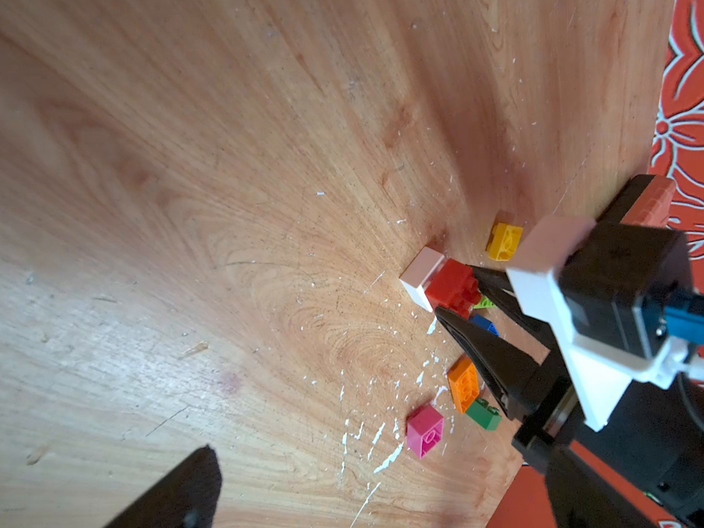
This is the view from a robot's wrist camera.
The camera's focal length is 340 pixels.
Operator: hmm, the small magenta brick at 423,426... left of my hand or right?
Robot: right
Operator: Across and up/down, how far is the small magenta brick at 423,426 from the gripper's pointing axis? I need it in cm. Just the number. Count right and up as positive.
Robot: 4.0, -17.5
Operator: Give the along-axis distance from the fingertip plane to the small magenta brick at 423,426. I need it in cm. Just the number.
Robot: 16.0
